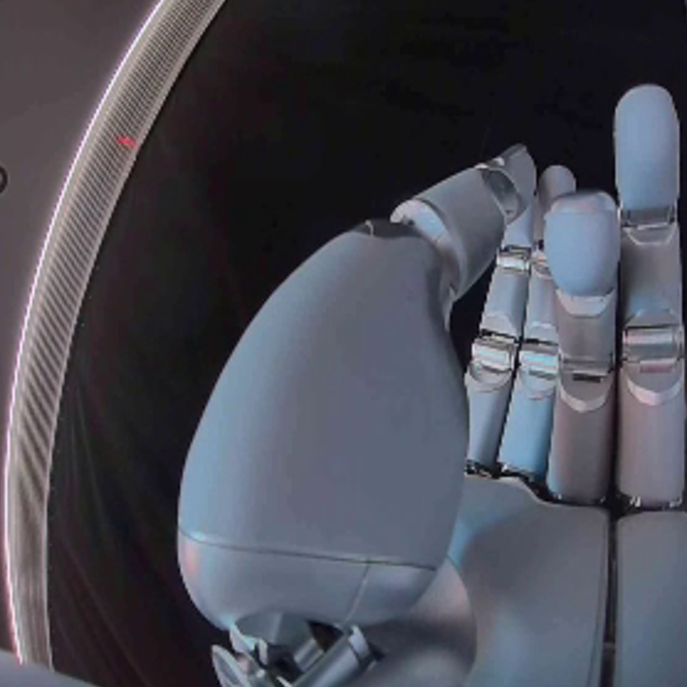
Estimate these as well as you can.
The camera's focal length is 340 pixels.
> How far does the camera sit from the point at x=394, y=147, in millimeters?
695mm
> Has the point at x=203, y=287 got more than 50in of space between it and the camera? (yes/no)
no
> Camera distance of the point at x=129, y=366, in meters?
1.014m
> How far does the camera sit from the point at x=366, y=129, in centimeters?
74.0cm
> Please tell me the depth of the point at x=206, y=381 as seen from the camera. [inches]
33.1in
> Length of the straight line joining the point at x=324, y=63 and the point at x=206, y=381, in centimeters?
76.7cm
